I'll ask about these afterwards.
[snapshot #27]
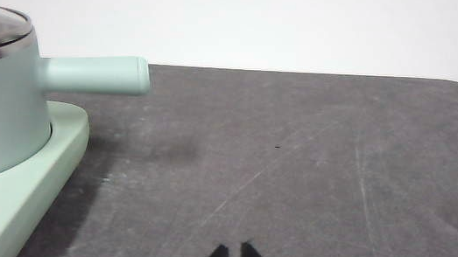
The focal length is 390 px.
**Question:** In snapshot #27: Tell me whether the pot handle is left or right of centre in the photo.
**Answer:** Left.

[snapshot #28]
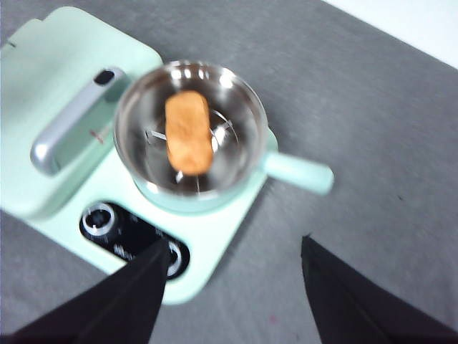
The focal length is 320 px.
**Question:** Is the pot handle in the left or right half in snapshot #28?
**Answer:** Right.

